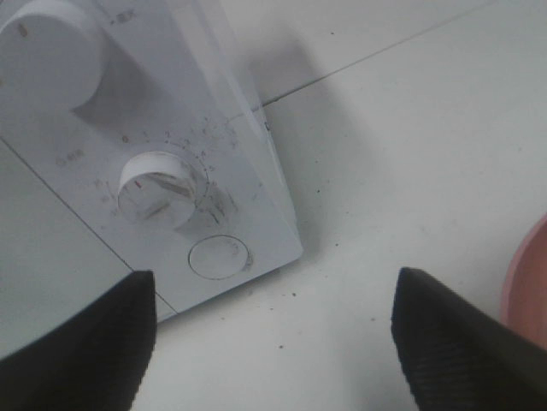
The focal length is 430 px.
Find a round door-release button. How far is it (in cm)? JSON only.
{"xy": [220, 255], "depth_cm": 25.4}
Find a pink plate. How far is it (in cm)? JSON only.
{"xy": [529, 283], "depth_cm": 19.3}
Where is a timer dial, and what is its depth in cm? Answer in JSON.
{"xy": [158, 189], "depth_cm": 20.1}
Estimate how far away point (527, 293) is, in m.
0.191
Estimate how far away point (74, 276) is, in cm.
24.6
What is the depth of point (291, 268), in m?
0.288
